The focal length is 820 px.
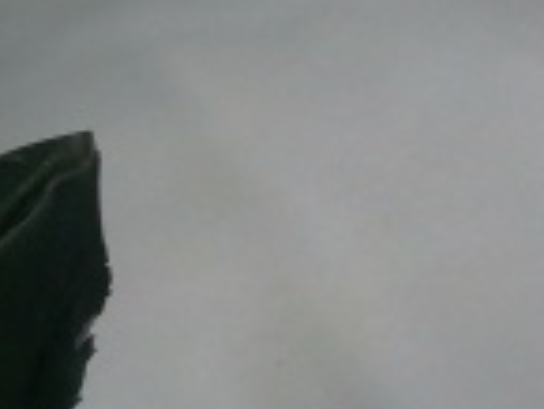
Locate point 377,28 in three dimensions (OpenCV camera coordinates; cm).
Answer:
(3.9, -6.5, 29.5)

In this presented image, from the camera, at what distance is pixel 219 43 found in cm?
31.2

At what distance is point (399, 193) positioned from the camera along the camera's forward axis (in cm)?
23.1

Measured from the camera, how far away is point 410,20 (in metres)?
0.294

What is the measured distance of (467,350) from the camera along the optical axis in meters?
0.189

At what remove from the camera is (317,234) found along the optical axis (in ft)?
0.745

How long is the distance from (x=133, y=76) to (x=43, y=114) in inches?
1.37

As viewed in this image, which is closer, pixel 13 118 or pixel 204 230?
pixel 204 230

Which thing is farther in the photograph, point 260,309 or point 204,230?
point 204,230

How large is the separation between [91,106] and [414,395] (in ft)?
0.556

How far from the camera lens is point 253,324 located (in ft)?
0.690

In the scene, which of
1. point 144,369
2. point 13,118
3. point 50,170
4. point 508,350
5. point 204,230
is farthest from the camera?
point 13,118

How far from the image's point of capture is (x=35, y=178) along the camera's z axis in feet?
0.277

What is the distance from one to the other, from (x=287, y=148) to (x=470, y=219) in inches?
2.60

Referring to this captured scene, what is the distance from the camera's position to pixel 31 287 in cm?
8.0

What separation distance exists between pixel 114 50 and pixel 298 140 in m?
0.106

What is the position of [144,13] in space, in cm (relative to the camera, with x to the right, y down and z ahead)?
(-5.3, -8.1, 34.4)

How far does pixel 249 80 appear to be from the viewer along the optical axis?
289 mm

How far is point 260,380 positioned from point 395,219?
59 millimetres

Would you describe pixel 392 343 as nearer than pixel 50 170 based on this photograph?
No

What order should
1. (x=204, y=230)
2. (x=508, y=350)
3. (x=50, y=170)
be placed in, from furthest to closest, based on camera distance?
(x=204, y=230)
(x=508, y=350)
(x=50, y=170)

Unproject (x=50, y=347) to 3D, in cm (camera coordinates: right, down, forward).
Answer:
(-2.1, 1.4, 8.4)
